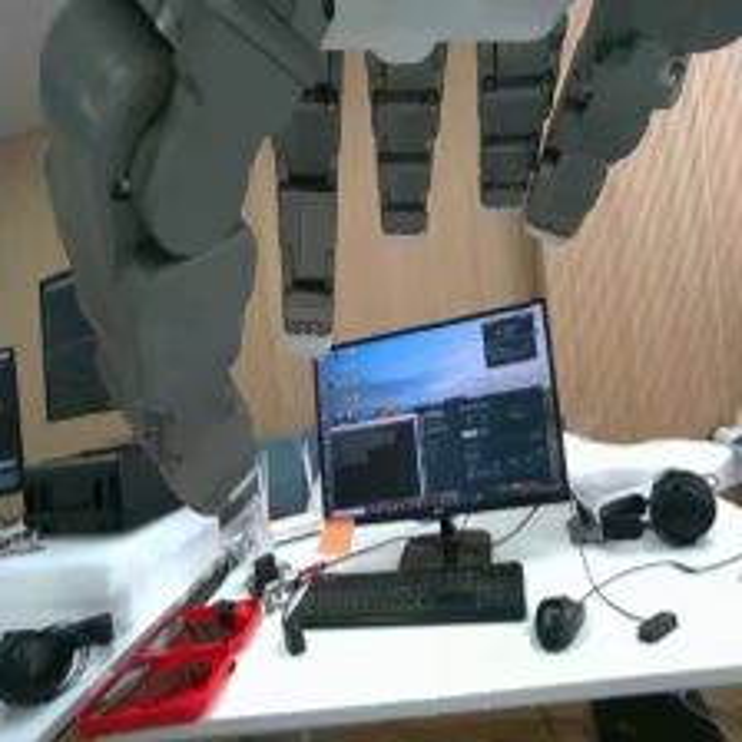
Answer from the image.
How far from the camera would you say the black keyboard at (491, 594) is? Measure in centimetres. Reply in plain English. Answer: Maybe 81.8 centimetres.
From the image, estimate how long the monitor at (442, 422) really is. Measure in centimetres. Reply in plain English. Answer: About 53.7 centimetres.
